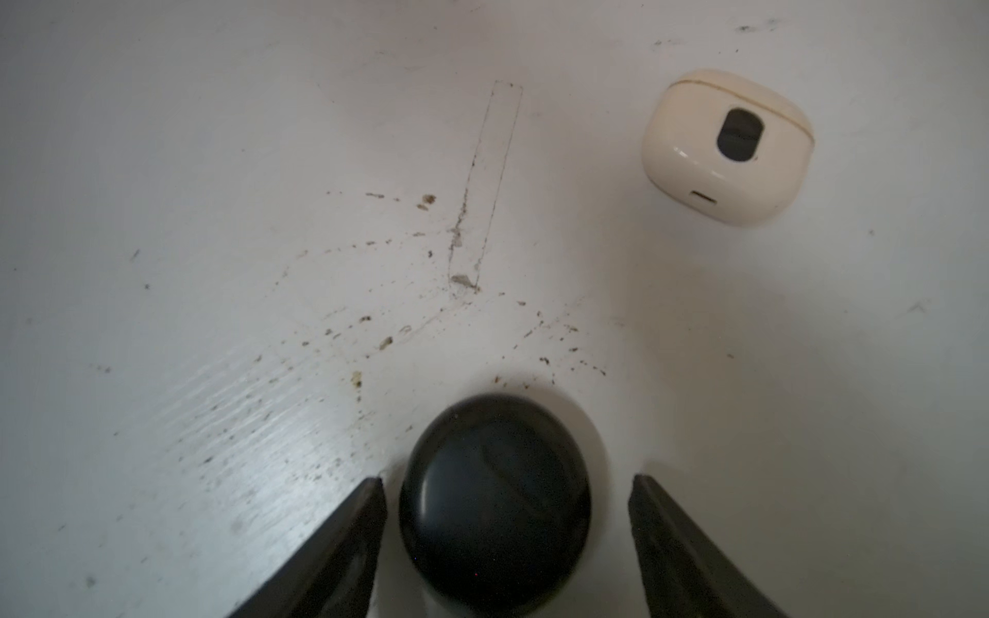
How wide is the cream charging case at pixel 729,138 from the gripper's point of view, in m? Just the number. 0.052
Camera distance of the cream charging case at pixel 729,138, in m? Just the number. 0.113
